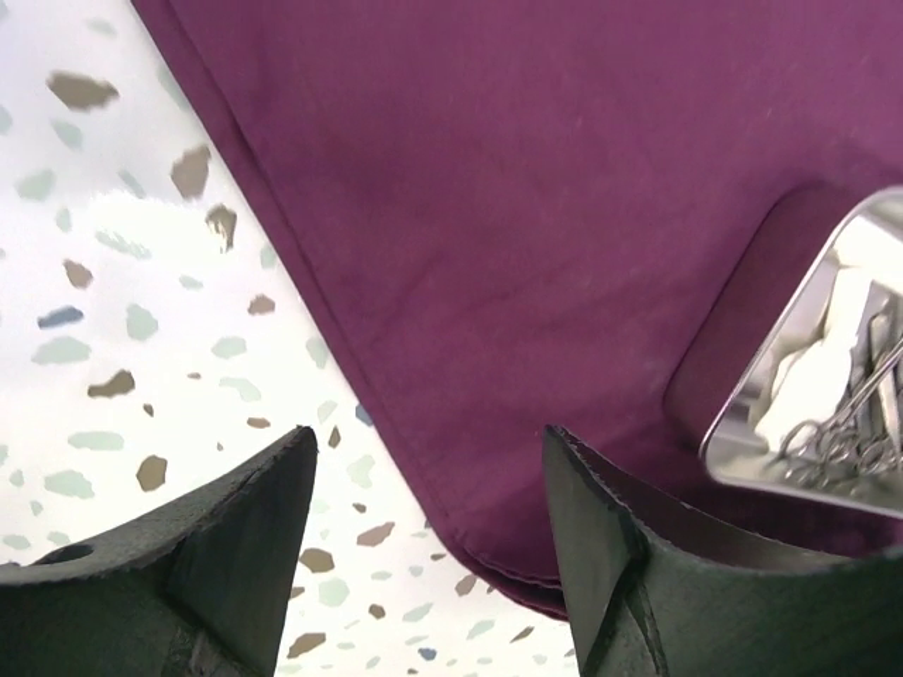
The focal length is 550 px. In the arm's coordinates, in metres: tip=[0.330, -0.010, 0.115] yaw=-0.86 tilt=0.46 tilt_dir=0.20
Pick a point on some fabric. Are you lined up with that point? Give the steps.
Fabric: pixel (510, 196)
Spot straight below the gripper: (383, 297)
Gap right in the image ≈ 0.056 m
Gap up in the image ≈ 0.041 m
Image right, in the arm's axes = (cos(yaw), sin(yaw)) = (cos(-0.86), sin(-0.86)) = (0.652, -0.758)
Image up, in the arm's axes = (-sin(yaw), cos(yaw)) = (0.758, 0.652)
Move = gap right × image right + gap up × image up = 0.056 × (0.652, -0.758) + 0.041 × (0.758, 0.652) = (0.068, -0.016) m
New position = tip + move = (0.330, -0.010) + (0.068, -0.016) = (0.398, -0.026) m
Distance to move = √(0.068² + (-0.016)²) = 0.070 m
Lined up (within 0.02 m)? 0.070 ≥ 0.02, so no
